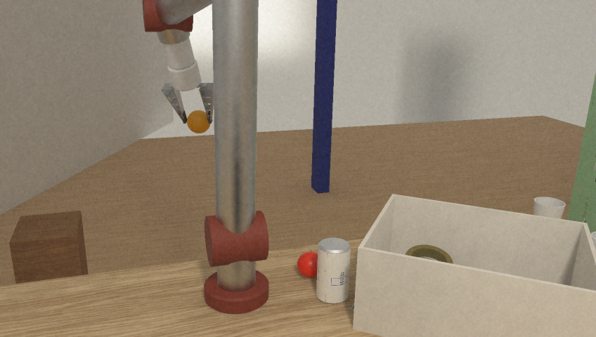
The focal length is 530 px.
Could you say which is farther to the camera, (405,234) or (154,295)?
(405,234)

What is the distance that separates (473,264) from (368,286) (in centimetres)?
34.4

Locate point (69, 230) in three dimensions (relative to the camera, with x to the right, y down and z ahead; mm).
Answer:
(-855, 233, 1972)

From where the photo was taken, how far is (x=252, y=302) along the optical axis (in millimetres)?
1034

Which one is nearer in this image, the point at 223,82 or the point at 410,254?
the point at 223,82

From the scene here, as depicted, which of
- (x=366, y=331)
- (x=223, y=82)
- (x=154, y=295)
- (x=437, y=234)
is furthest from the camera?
(x=437, y=234)

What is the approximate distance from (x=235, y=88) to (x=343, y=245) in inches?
15.22

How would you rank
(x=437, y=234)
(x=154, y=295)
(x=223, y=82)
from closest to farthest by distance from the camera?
(x=223, y=82)
(x=154, y=295)
(x=437, y=234)

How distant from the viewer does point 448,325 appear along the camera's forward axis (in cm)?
92.0

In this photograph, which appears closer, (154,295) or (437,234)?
(154,295)

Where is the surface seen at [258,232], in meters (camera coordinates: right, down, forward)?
(-0.077, 0.124, 1.016)

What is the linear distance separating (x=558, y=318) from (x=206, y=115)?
976 millimetres

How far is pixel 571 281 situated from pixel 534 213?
0.30 meters

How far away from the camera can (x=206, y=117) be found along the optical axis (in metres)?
1.46

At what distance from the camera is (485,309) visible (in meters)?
0.89

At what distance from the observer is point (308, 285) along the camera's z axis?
1.14 m

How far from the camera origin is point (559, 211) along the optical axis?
1340 mm

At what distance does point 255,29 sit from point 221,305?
528 millimetres

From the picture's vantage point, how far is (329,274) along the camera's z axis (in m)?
1.05

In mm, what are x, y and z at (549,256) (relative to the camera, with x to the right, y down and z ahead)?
(532, 186, 1111)

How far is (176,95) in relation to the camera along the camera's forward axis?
141.4 cm

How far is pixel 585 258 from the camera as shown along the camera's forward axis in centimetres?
99.3

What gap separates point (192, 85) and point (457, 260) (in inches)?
30.75
